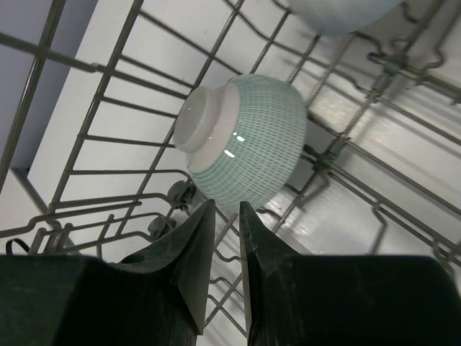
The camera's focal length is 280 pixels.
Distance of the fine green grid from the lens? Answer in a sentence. From the lens, the fine green grid is about 17.8 centimetres away.
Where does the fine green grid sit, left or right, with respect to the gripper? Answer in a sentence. For alignment with the fine green grid, the direction of travel is right.
